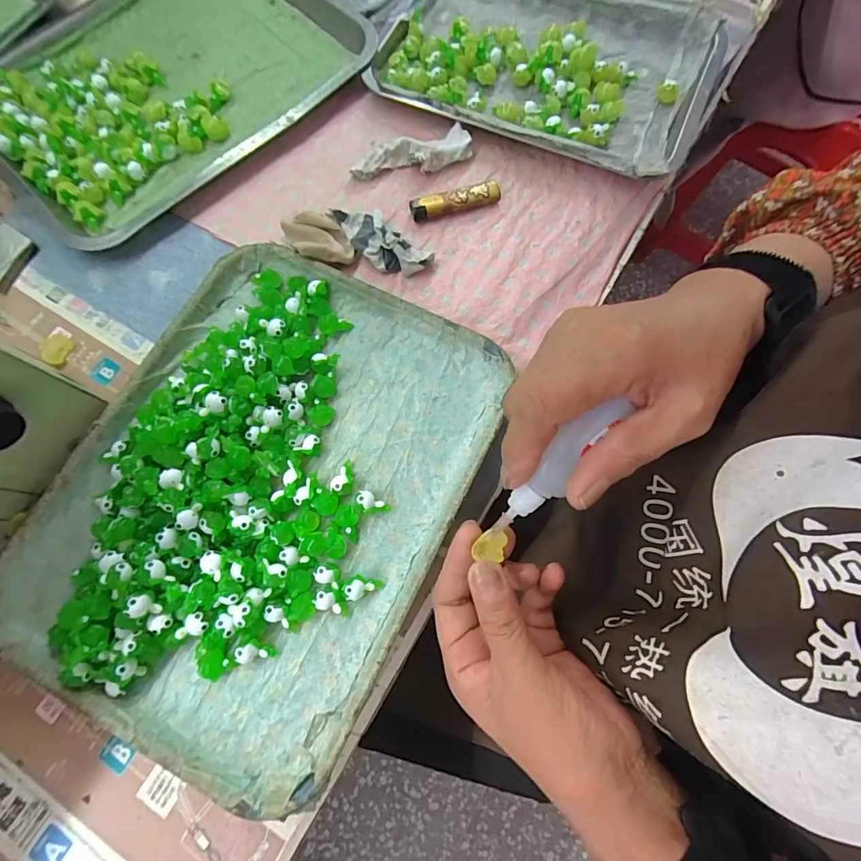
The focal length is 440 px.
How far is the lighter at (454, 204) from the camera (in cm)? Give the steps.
Opposite edges: (409, 213), (500, 190)
Physical size ≈ 8.2 cm
Size in the image = √((500 − 409)² + (213 − 190)²) = 94 px
Distance = focal length × physical size / size in the image = 440 × 8.2 / 94 = 38.4 cm
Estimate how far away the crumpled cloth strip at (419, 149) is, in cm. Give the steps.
Opposite edges: (350, 171), (472, 141)
Physical size ≈ 11.3 cm
Size in the image = √((472 − 350)² + (171 − 141)²) = 126 px
Distance = focal length × physical size / size in the image = 440 × 11.3 / 126 = 39.5 cm
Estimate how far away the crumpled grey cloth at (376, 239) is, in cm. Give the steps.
Opposite edges: (332, 209), (417, 273)
Physical size ≈ 8.9 cm
Size in the image = √((417 − 332)² + (273 − 209)²) = 106 px
Distance = focal length × physical size / size in the image = 440 × 8.9 / 106 = 36.9 cm
